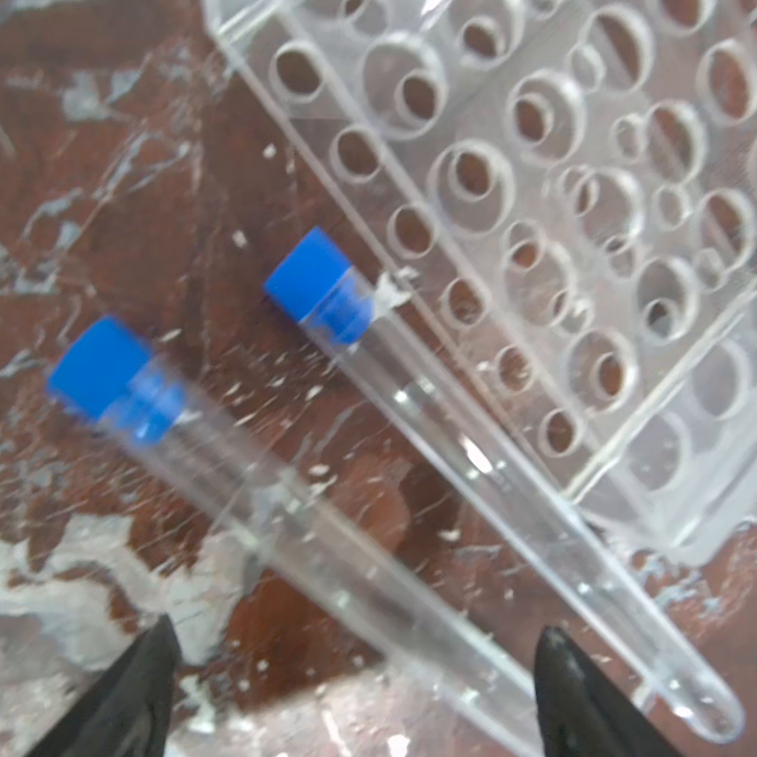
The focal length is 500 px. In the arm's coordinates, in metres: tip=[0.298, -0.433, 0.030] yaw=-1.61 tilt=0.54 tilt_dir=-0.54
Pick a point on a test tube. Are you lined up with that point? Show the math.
Test tube: at (317, 286)
Where the gripper would land: (324, 614)
Gap right in the picture ~ -0.005 m
Gap up in the picture ~ 0.067 m
Picture right, in the arm's axes = (cos(yaw), sin(yaw)) = (cos(-1.61), sin(-1.61)) = (-0.039, -0.999)
Picture up, in the arm's axes = (-sin(yaw), cos(yaw)) = (0.999, -0.039)
Move = gap right * picture right + gap up * picture up = -0.005 * (-0.039, -0.999) + 0.067 * (0.999, -0.039) = (0.067, 0.002) m
Target = tip + move = (0.298, -0.433) + (0.067, 0.002) = (0.365, -0.431) m
Distance to move = sqrt(0.067**2 + 0.002**2) = 0.067 m
Lined up (within 0.02 m)? 0.067 >= 0.02, so no
